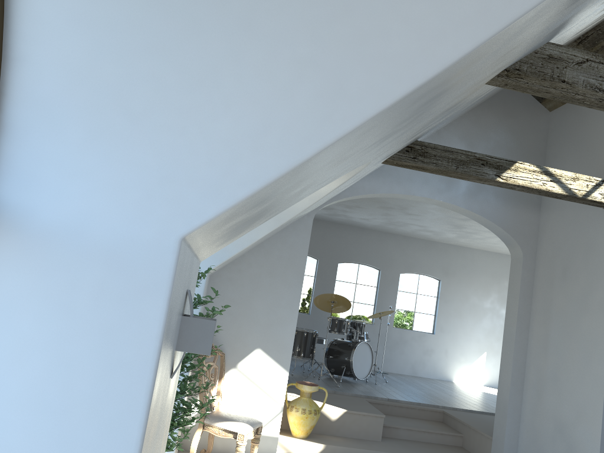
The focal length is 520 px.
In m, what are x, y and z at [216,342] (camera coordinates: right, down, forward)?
(-0.92, 1.24, 5.58)

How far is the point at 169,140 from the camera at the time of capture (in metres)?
1.35

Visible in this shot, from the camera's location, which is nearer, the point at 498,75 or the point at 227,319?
the point at 498,75

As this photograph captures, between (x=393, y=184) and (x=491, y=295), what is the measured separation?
21.9 feet

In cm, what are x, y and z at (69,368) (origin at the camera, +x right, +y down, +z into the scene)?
(-57, 35, 128)

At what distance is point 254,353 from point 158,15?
4747 millimetres

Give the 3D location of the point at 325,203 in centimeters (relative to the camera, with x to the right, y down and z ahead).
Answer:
(27, -26, 594)

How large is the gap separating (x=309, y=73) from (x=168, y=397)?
1.34 metres

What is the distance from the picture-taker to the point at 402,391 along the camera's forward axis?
8498mm

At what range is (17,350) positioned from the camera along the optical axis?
1.26 m

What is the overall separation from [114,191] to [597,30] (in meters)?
5.42

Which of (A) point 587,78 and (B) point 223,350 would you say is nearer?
(A) point 587,78

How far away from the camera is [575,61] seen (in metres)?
2.92

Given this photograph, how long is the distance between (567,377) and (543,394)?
1.43 feet

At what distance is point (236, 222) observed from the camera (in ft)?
5.97

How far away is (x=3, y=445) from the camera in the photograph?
48.6 inches

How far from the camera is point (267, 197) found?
5.46 ft

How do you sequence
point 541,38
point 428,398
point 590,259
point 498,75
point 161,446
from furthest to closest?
point 428,398, point 590,259, point 498,75, point 541,38, point 161,446

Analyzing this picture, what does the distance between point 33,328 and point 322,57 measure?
98 centimetres

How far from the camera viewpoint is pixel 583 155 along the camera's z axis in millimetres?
5737

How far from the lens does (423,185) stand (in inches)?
242

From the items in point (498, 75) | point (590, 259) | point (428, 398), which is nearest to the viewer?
point (498, 75)

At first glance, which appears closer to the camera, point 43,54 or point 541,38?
point 43,54
